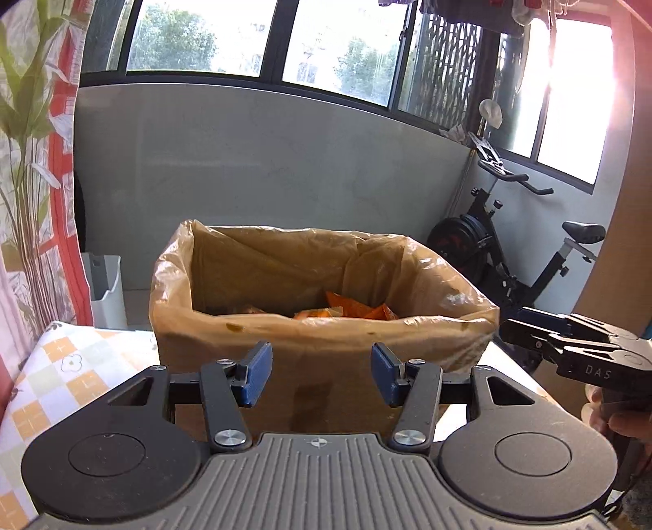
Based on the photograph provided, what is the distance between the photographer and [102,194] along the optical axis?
3.456 ft

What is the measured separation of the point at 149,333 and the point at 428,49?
215.9 cm

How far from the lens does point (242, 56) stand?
44.86 inches

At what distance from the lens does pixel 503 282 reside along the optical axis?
1.229 metres

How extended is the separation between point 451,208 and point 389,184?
0.577m

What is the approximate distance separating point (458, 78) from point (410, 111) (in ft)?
1.947

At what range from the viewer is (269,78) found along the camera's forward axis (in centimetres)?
124.6

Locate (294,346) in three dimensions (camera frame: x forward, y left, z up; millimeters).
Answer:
(194, 16, -45)

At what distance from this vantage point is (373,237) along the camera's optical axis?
406mm

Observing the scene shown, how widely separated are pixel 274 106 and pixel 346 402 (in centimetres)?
130.7

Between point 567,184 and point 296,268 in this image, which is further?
point 567,184

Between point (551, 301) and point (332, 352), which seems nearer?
point (332, 352)

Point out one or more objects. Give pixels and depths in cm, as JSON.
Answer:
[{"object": "brown cardboard box", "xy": [326, 378], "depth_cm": 22.0}]

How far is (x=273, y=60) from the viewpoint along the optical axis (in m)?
1.201

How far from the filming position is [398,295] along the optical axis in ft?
1.315

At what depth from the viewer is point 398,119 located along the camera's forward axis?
1554 millimetres

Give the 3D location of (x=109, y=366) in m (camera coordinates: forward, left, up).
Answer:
(0.364, 0.314, -0.133)
